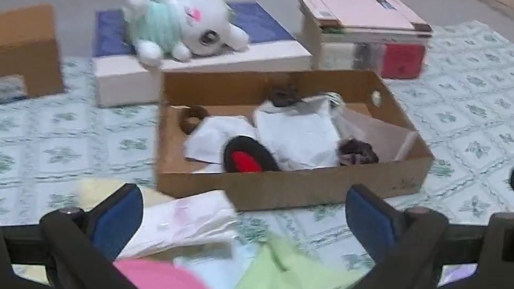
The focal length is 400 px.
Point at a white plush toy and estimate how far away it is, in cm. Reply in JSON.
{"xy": [186, 23], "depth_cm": 59.4}
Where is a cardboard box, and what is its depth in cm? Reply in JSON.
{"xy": [22, 50], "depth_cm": 54.8}
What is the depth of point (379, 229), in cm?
10.5
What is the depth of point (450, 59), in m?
0.839
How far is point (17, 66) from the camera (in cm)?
55.5
